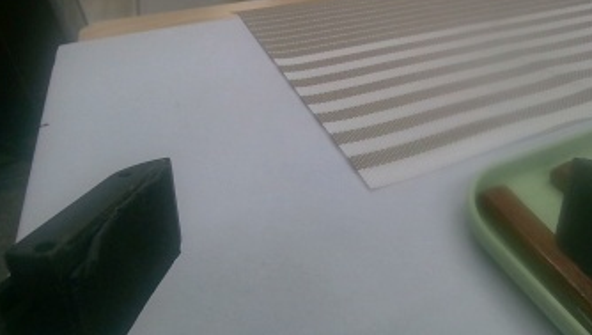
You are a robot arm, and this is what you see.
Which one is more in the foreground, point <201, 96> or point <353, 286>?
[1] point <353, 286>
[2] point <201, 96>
1
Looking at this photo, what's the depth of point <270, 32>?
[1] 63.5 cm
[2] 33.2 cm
2
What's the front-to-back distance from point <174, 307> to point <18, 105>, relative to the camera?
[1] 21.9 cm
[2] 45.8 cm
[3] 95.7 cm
3
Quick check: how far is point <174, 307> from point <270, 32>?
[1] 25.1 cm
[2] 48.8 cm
1
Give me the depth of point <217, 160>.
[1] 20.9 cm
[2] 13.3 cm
1
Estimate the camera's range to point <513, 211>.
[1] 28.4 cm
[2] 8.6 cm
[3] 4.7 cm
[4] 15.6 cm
4
